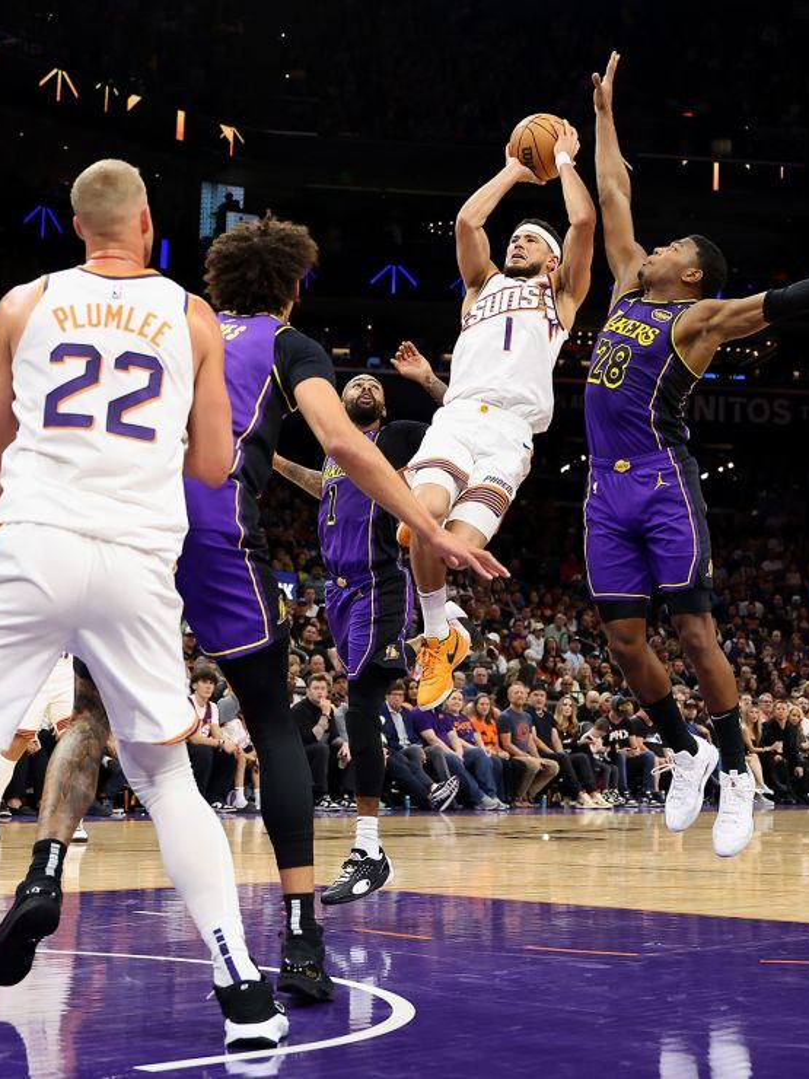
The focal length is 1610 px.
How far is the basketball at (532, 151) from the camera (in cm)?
723.8
